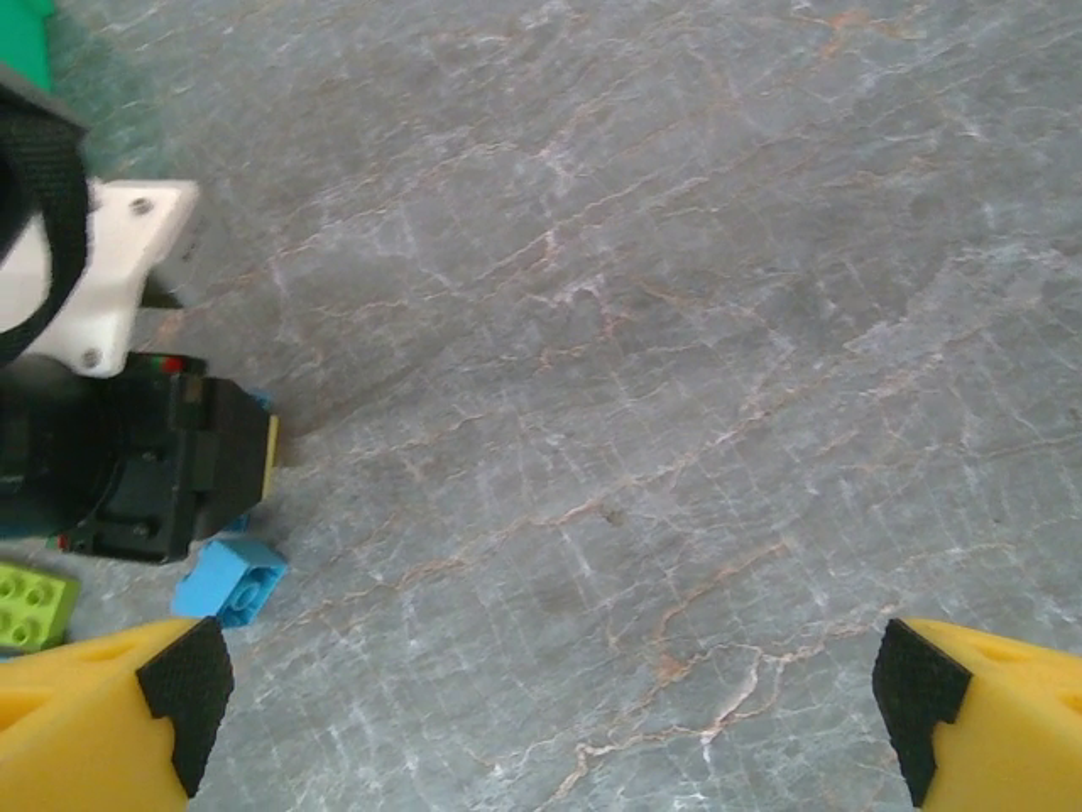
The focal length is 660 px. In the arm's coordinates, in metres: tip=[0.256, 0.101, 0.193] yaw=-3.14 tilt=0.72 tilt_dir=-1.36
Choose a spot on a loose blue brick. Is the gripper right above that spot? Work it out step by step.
Loose blue brick: pixel (229, 581)
Going straight down, the gripper lands at: (630, 597)
Gap right in the picture ≈ -0.155 m
Gap up in the picture ≈ 0.005 m
Picture right, in the arm's axes = (cos(yaw), sin(yaw)) = (cos(-3.14), sin(-3.14)) = (-1.000, -0.002)
Picture up, in the arm's axes = (-sin(yaw), cos(yaw)) = (0.002, -1.000)
Move = gap right × picture right + gap up × picture up = -0.155 × (-1.000, -0.002) + 0.005 × (0.002, -1.000) = (0.155, -0.005) m
Goal = tip + move = (0.256, 0.101) + (0.155, -0.005) = (0.411, 0.096) m
Distance to move = √(0.155² + (-0.005)²) = 0.155 m
Lined up (within 0.02 m)? 0.155 ≥ 0.02, so no
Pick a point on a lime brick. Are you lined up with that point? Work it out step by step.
Lime brick: pixel (34, 606)
Going straight down, the gripper lands at: (630, 597)
Gap right in the picture ≈ -0.261 m
Gap up in the picture ≈ -0.007 m
Picture right, in the arm's axes = (cos(yaw), sin(yaw)) = (cos(-3.14), sin(-3.14)) = (-1.000, -0.002)
Picture up, in the arm's axes = (-sin(yaw), cos(yaw)) = (0.002, -1.000)
Move = gap right × picture right + gap up × picture up = -0.261 × (-1.000, -0.002) + (-0.007) × (0.002, -1.000) = (0.261, 0.008) m
Goal = tip + move = (0.256, 0.101) + (0.261, 0.008) = (0.517, 0.109) m
Distance to move = √(0.261² + 0.008²) = 0.261 m
Lined up (within 0.02 m)? 0.261 ≥ 0.02, so no
